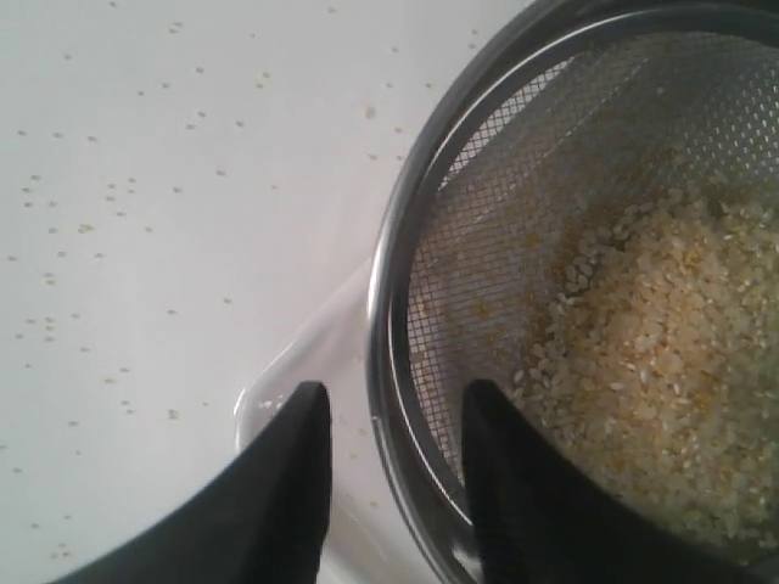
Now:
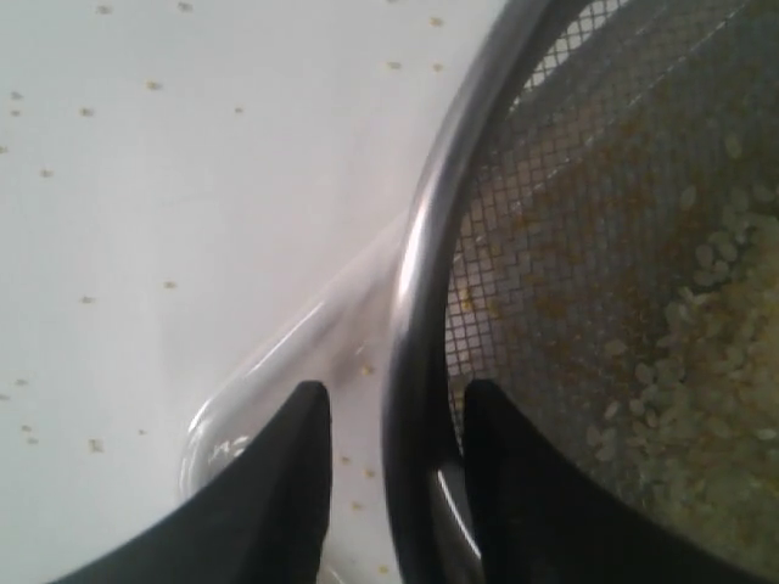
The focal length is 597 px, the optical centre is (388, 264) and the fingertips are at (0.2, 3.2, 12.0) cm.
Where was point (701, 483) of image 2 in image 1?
[582, 425]
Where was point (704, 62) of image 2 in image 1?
[567, 151]
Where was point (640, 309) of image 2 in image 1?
[537, 309]
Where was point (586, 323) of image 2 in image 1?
[503, 320]
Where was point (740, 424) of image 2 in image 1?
[601, 381]
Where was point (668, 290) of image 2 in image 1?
[552, 295]
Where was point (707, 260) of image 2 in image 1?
[573, 275]
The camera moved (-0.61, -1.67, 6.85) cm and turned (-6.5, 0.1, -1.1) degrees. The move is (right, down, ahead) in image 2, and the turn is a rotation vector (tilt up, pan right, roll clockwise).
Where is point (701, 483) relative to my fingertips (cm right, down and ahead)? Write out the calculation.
In image 1: (582, 425)
Lens distortion: small
With the camera's turn undone = (582, 425) rotated by (6.5, -0.1, 1.1) degrees = (574, 358)
Shift in x = 574 - 701 = -127 px
Pixels from centre = 574 - 388 = 186 px
Depth = (focal length * move right - pixels from centre * move ahead) / shift = (597 * (-0.61) - 186 * 6.85) / (-127) = (-364.17 - 1274.1) / (-127) = -1638.27 / (-127) = 12.9 cm
Right of the camera = (x - centre x) * depth / focal length = (701 - 388) * 12.9 / 597 = 6.8 cm
Down from the camera = (y - centre y) * depth / focal length = (483 - 264) * 12.9 / 597 = 4.7 cm
Offset = (right, down, depth) - fingertips = (6.8, 4.7, 12.9) - (0.2, 3.2, 12.0) = (6.6, 1.5, 0.9) cm
If I closed now, would that point be between the fingertips? no
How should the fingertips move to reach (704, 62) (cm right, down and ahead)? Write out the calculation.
In image 1: (567, 151)
Lens distortion: small
With the camera's turn undone = (567, 151) rotated by (6.5, -0.1, 1.1) degrees = (574, 83)
Shift in x = 574 - 704 = -130 px
Pixels from centre = 574 - 388 = 186 px
Depth = (focal length * move right - pixels from centre * move ahead) / shift = (597 * (-0.61) - 186 * 6.85) / (-130) = (-364.17 - 1274.1) / (-130) = -1638.27 / (-130) = 12.6 cm
Right of the camera = (x - centre x) * depth / focal length = (704 - 388) * 12.6 / 597 = 6.7 cm
Down from the camera = (y - centre y) * depth / focal length = (62 - 264) * 12.6 / 597 = -4.3 cm
Offset = (right, down, depth) - fingertips = (6.7, -4.3, 12.6) - (0.2, 3.2, 12.0) = (6.5, -7.5, 0.6) cm
If I closed now, would that point be between the fingertips? no
